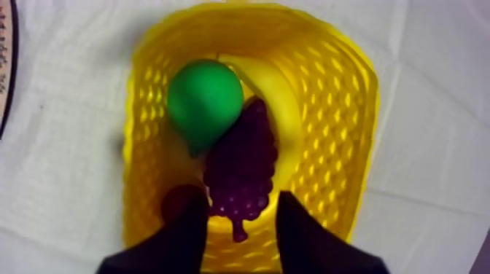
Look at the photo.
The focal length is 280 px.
In image coordinates, is the banana at pixel (275, 82) located right or left of the yellow basket at pixel (351, 109)?
left
which direction does the yellow basket at pixel (351, 109) need to be dragged to reach the green pear at pixel (206, 102), right or left?
left
Is the green pear at pixel (206, 102) too wide to go between the gripper's fingers at their full opening of 0.2 m?
No.
